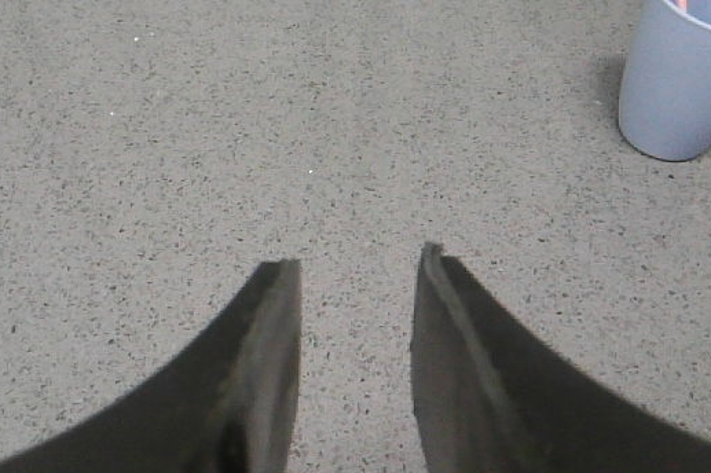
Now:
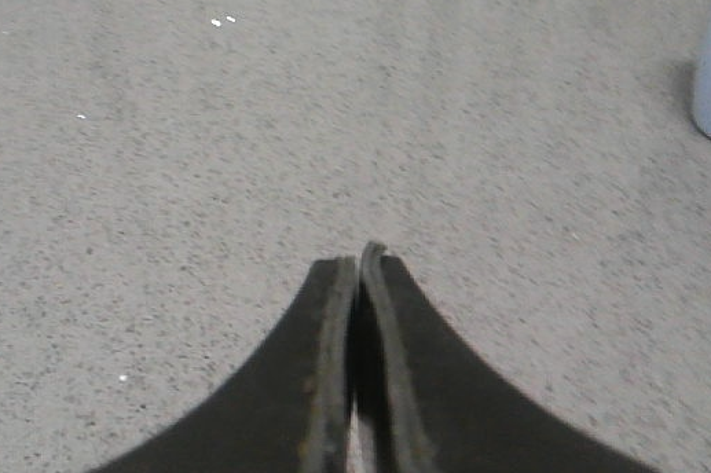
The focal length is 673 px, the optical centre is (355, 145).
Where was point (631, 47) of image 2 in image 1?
[562, 44]
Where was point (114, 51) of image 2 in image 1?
[29, 81]
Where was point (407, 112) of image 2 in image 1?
[338, 136]
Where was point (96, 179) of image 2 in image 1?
[18, 240]
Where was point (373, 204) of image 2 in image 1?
[304, 248]
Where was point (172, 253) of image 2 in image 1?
[100, 323]
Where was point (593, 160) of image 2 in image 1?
[521, 181]
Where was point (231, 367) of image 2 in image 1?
hidden
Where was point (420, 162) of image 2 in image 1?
[351, 196]
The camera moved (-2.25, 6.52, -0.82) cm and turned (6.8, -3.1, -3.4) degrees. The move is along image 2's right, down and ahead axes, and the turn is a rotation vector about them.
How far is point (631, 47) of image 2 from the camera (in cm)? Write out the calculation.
Match in image 1: (562, 44)
Lens distortion: small
With the camera's turn undone = (562, 44) rotated by (-6.8, 3.1, 3.4) degrees = (604, 137)
Disparity in y = 137 - 47 = 90 px
Pixels from centre = 137 - 145 = -8 px
Depth = (focal length * move down - pixels from centre * move ahead) / disparity = (673 * 6.52 - (-8) * (-0.82)) / 90 = (4387.96 - 6.56) / 90 = 4381.4 / 90 = 48.7 cm
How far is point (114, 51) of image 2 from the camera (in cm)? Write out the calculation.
Match in image 1: (29, 81)
Lens distortion: small
With the camera's turn undone = (29, 81) rotated by (-6.8, 3.1, 3.4) degrees = (76, 144)
Disparity in y = 144 - 51 = 93 px
Pixels from centre = 144 - 145 = -1 px
Depth = (focal length * move down - pixels from centre * move ahead) / disparity = (673 * 6.52 - (-1) * (-0.82)) / 93 = (4387.96 - 0.82) / 93 = 4387.14 / 93 = 47.2 cm
